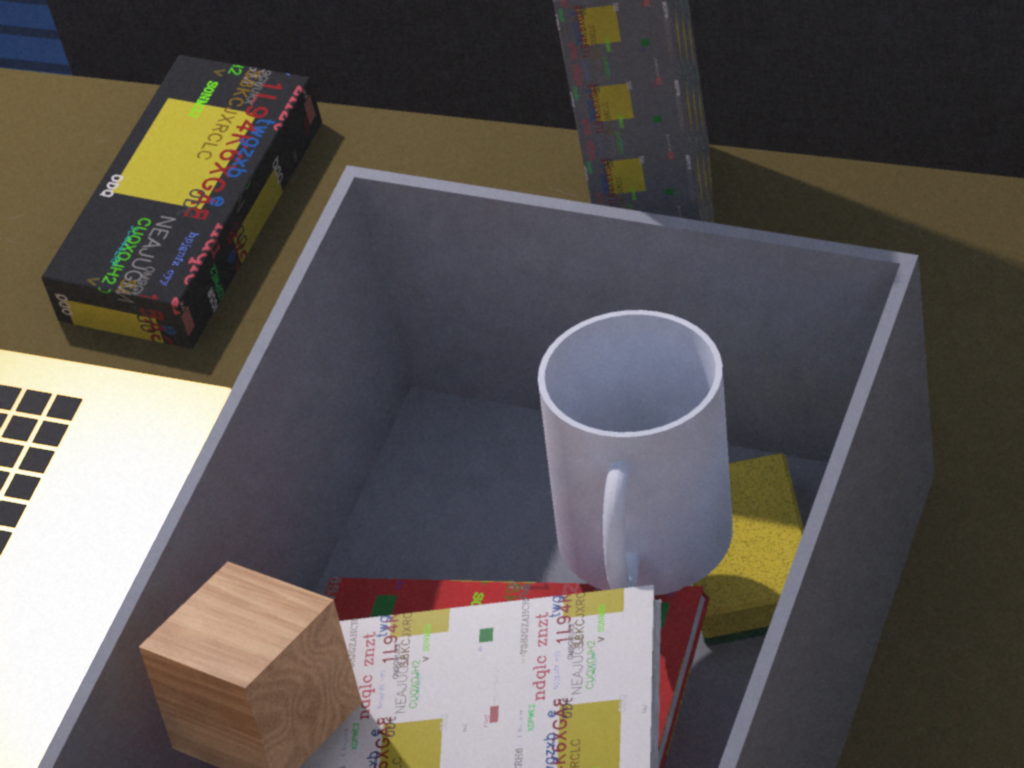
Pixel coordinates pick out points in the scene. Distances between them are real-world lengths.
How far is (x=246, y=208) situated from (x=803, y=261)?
15.82 inches

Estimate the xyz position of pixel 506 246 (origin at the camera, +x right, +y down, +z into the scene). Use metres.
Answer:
(-0.003, -0.070, 1.577)

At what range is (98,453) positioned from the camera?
1692 mm

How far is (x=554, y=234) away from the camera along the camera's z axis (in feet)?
5.10

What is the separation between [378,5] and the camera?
2143mm

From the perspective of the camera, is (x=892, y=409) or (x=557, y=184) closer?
(x=892, y=409)

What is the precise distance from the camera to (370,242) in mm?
1611

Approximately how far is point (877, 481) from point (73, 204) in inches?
22.91

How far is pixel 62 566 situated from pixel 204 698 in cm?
29.6

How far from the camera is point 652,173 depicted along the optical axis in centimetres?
155.2

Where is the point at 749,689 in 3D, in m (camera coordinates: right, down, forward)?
(0.103, 0.132, 1.337)

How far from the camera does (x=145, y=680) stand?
1.44m

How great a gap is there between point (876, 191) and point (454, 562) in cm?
33.6

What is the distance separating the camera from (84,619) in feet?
5.31

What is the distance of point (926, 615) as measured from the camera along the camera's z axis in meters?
1.56

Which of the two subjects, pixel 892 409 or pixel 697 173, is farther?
pixel 697 173

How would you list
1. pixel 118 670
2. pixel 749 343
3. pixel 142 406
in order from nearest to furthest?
1. pixel 118 670
2. pixel 749 343
3. pixel 142 406

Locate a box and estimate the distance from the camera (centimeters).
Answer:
[183, 201], 177.0 centimeters
